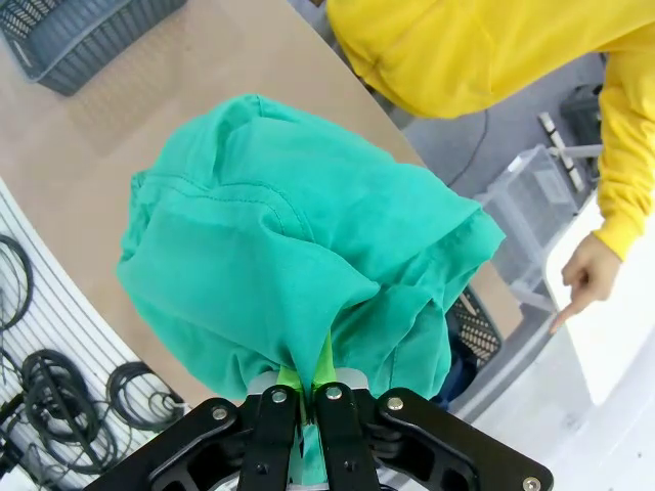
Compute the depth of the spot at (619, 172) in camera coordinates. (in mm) 425 millimeters
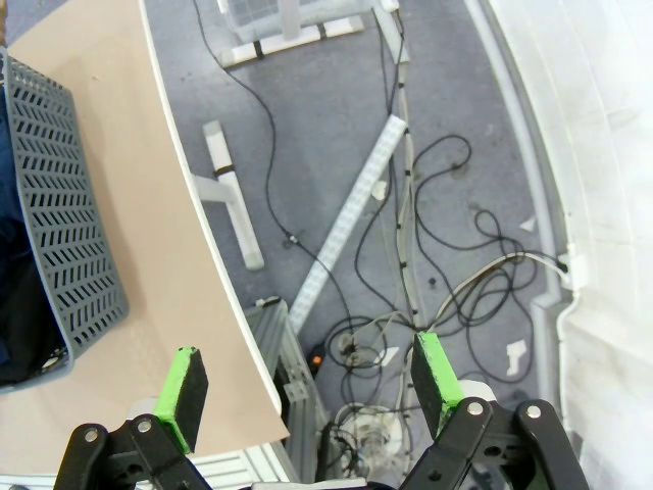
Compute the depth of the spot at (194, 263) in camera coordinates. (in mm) 353 millimeters
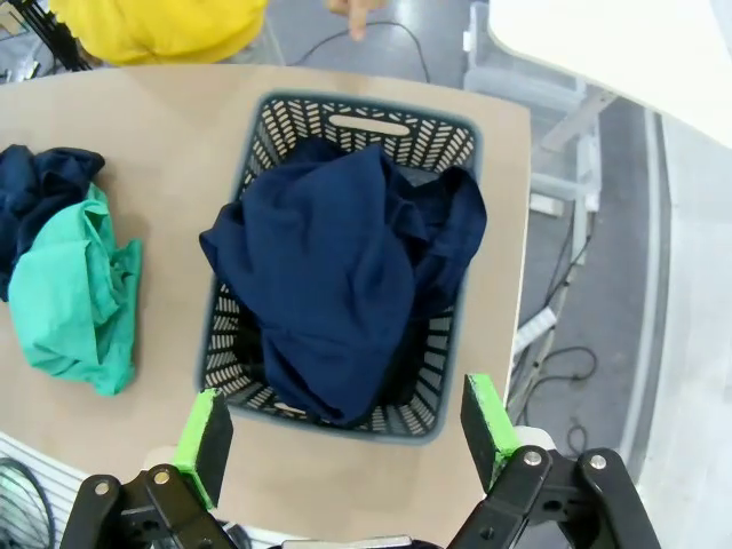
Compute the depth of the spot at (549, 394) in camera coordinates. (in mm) 1328 millimeters
